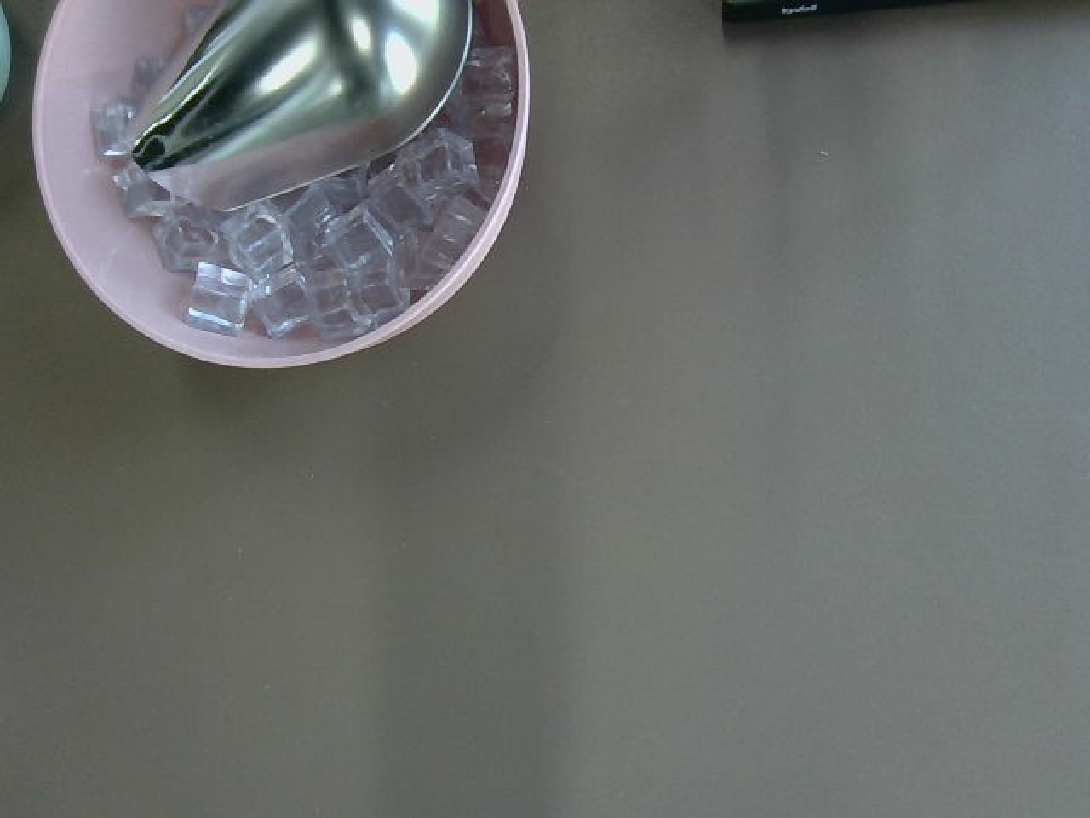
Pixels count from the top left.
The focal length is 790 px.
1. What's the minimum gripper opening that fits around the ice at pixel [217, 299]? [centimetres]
Around 2.3 centimetres
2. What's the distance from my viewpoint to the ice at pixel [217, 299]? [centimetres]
Around 33.5 centimetres
